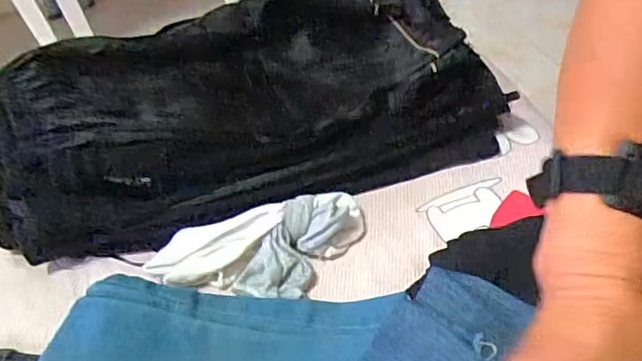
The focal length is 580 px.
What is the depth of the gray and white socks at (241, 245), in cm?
54.2
